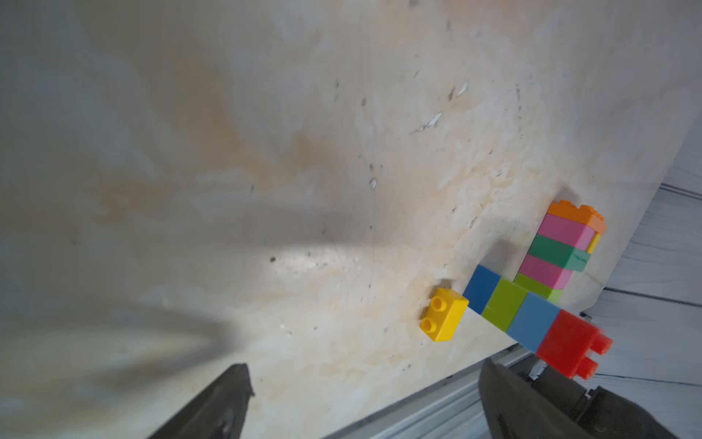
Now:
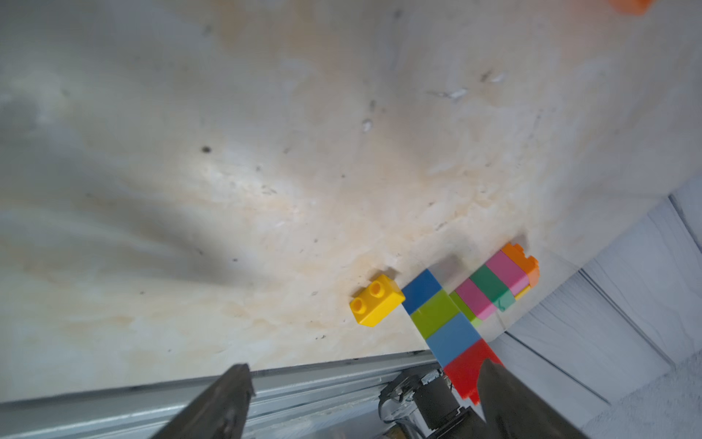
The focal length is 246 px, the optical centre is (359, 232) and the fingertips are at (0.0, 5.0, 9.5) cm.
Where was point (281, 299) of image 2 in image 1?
[360, 345]
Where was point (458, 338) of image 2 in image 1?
[538, 319]
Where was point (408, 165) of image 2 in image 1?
[419, 191]
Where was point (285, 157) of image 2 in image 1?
[324, 236]
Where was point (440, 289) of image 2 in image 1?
[499, 278]
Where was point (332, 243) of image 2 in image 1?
[384, 282]
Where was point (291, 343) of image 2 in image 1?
[383, 382]
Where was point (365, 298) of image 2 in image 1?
[431, 315]
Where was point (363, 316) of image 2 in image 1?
[436, 333]
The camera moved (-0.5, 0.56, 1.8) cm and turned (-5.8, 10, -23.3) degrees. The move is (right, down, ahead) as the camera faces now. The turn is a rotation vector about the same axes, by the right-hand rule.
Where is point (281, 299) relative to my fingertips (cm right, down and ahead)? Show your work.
Same point in image 1: (360, 345)
Lens distortion: small
Without the rotation = (360, 345) rotated by (5.8, -10, 23.3) degrees = (279, 302)
Disparity in y = 302 - 299 = 3 px, too small to triangulate
Estimated depth ~ 13.0 cm
Right of the camera ~ -4.1 cm
Down from the camera ~ 3.3 cm
From the fingertips = (right, down, depth) - fingertips = (-4.1, 3.3, 13.0) - (0.0, 5.0, 9.5) = (-4.1, -1.7, 3.5) cm
Between the fingers? no
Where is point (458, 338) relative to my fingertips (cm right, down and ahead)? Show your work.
Same point in image 1: (538, 319)
Lens distortion: small, but non-square pixels can throw off triangulation
Estimated depth ~ 16.0 cm
Right of the camera ~ 6.4 cm
Down from the camera ~ 6.4 cm
From the fingertips = (right, down, depth) - fingertips = (6.4, 6.4, 16.0) - (0.0, 5.0, 9.5) = (6.4, 1.4, 6.5) cm
Between the fingers? no
